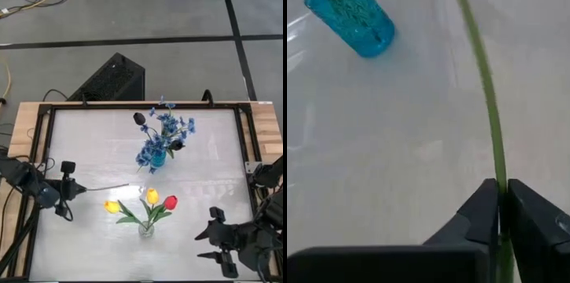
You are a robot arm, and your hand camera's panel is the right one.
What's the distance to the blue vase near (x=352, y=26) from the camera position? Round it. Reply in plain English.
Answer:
Depth: 0.33 meters.
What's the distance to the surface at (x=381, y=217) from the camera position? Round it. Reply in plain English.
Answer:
Depth: 0.27 meters.
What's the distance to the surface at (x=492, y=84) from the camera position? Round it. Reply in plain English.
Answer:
Depth: 0.26 meters.
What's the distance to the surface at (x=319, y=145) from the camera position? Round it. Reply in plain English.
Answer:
Depth: 0.35 meters.
